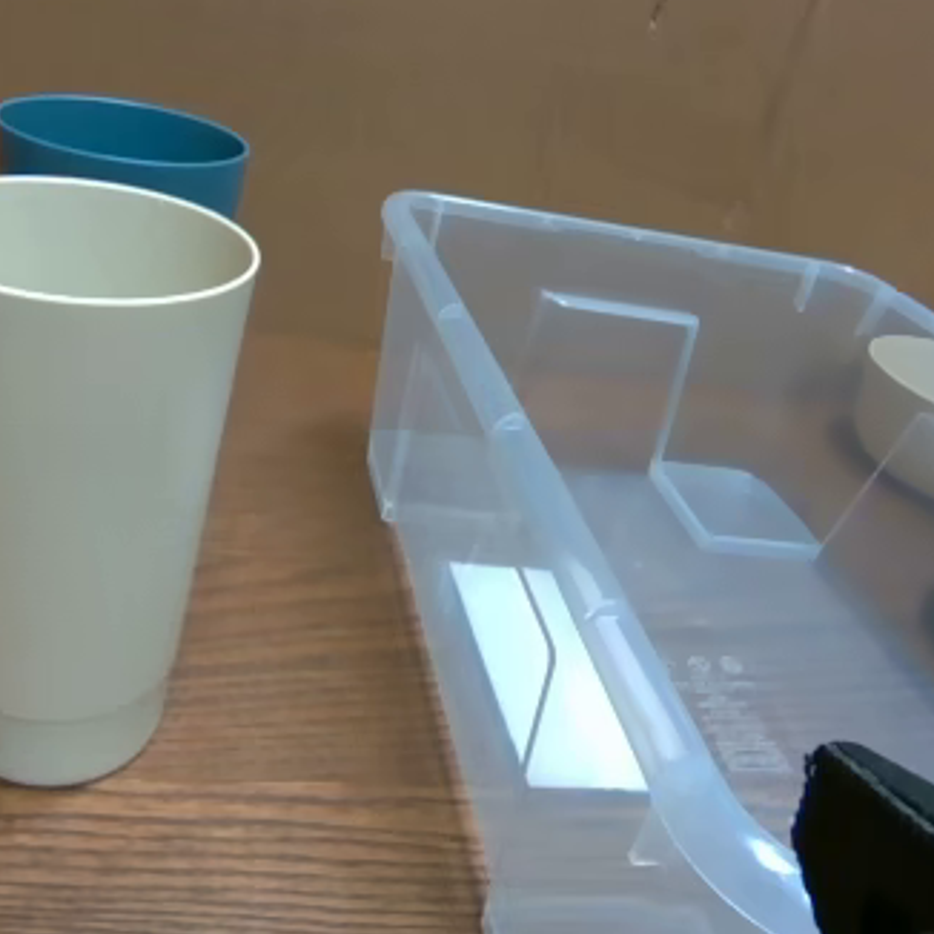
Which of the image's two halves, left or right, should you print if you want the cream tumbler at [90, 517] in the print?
Left
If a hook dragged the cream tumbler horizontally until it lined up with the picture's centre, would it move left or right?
Right
